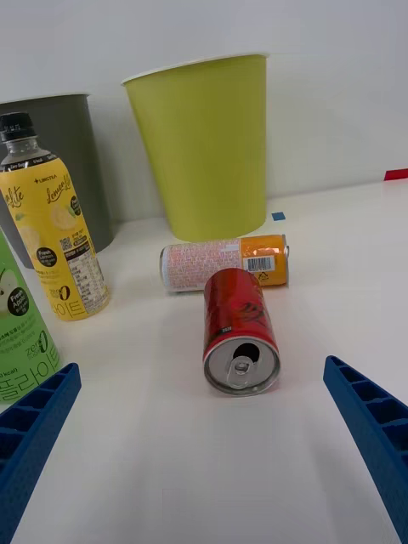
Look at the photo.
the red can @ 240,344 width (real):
4.7 cm.
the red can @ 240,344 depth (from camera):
21.8 cm.
